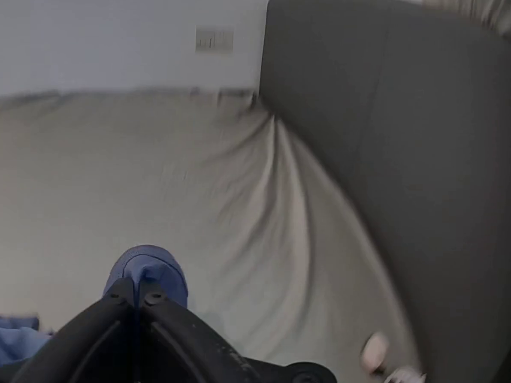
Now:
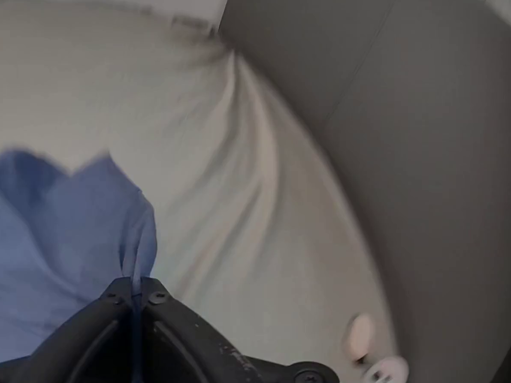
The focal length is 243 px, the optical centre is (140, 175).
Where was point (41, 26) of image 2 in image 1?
[116, 130]
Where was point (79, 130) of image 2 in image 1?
[165, 224]
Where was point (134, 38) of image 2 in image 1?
[191, 129]
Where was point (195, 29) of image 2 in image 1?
[239, 99]
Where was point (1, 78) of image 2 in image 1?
[103, 186]
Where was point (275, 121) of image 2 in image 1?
[308, 183]
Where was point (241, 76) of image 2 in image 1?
[280, 144]
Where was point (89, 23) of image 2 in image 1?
[152, 120]
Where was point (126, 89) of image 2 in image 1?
[191, 185]
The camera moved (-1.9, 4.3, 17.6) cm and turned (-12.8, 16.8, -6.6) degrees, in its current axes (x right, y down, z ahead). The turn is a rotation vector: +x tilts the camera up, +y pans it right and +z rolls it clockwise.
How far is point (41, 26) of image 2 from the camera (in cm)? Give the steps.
In image 1: (116, 130)
Lens distortion: too large to triangulate
Depth by eye ~ 51.4 cm
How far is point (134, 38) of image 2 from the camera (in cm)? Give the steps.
In image 1: (191, 129)
Lens distortion: too large to triangulate
Depth by eye ~ 57.4 cm
